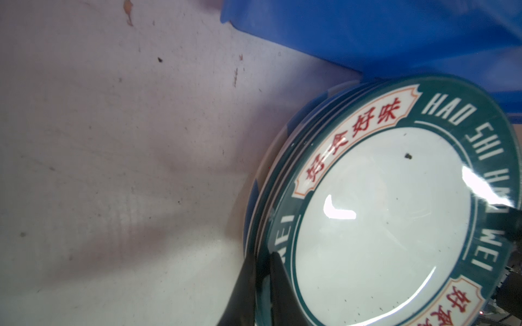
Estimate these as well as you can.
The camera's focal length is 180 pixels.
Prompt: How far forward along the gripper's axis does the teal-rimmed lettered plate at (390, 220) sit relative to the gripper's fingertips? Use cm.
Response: The axial distance from the jaws to the teal-rimmed lettered plate at (390, 220) is 3.9cm.

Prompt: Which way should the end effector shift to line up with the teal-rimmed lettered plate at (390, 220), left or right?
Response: The side of the gripper that the teal-rimmed lettered plate at (390, 220) is on is the right.

